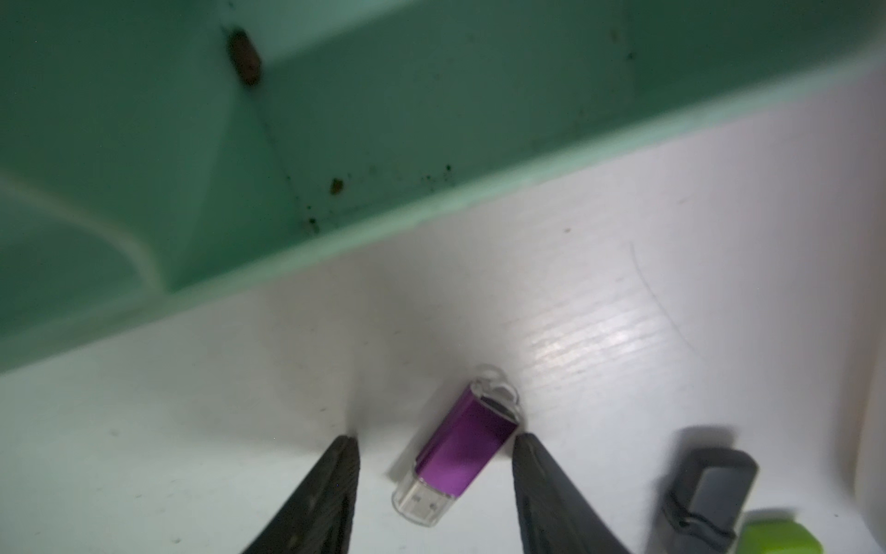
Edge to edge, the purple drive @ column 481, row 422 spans 1.6 centimeters.
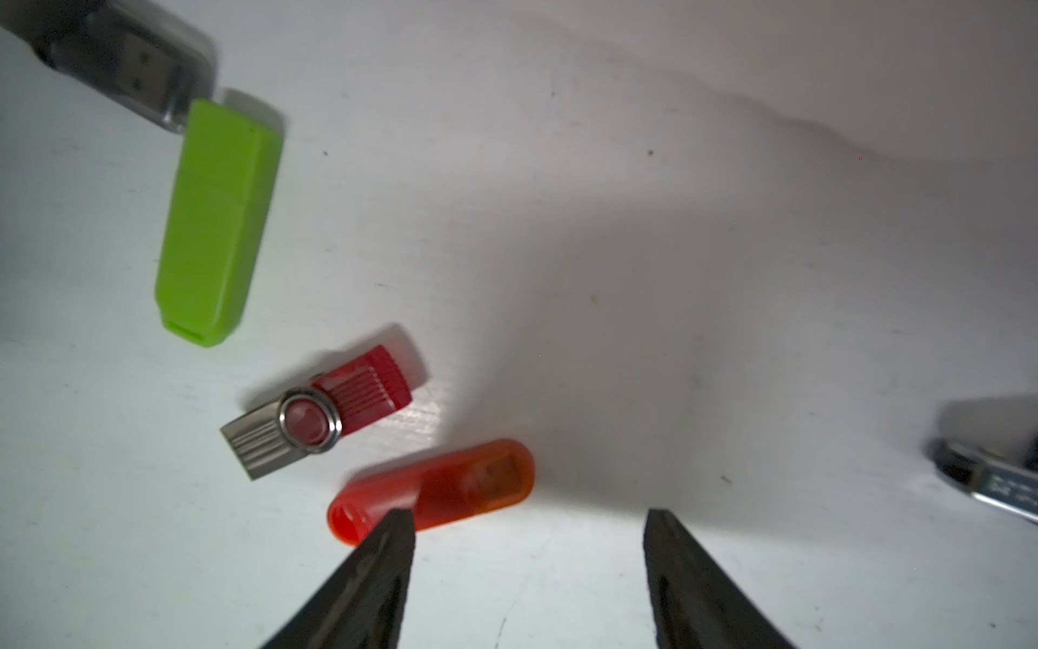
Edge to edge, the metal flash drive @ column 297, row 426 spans 1.7 centimeters.
